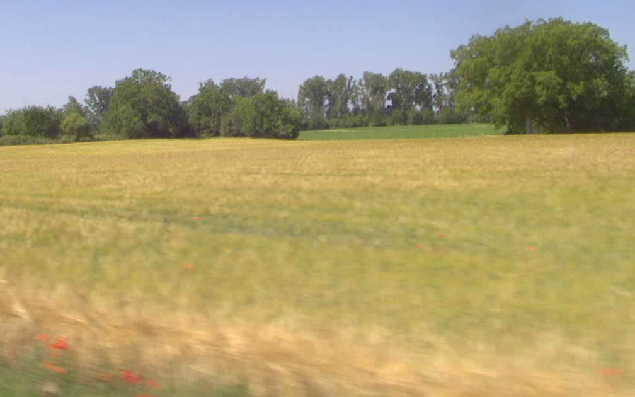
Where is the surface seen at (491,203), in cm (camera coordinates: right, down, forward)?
(358, 9, 1369)

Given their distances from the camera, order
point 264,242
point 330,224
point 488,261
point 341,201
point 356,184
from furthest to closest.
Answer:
point 356,184
point 341,201
point 330,224
point 264,242
point 488,261

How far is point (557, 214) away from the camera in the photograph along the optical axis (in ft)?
40.9

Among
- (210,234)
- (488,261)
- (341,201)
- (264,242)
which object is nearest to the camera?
(488,261)

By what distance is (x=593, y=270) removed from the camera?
8.24m

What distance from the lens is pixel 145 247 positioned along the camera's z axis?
898 cm

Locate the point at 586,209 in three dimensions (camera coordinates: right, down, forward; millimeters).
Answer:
(5063, 164, 12734)

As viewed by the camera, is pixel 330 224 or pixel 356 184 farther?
pixel 356 184

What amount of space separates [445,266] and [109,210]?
803cm

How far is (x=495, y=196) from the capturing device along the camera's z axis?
14710 mm

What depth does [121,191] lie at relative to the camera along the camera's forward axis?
55.0 ft

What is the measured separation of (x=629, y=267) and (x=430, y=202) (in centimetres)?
649

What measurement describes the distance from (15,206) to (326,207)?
7597 millimetres

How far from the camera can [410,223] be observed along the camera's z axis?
1082 centimetres

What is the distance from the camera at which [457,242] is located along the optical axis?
9511 millimetres

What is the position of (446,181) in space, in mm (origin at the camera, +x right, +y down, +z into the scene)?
(3479, -466, 17651)

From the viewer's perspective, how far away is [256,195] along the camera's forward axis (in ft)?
50.9

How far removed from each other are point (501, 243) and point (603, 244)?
1281 millimetres

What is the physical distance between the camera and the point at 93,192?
1701 cm

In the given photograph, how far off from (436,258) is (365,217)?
3.52 m

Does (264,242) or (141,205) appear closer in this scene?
(264,242)

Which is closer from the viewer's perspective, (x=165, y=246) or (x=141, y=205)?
(x=165, y=246)

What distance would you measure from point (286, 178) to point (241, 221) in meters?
7.96
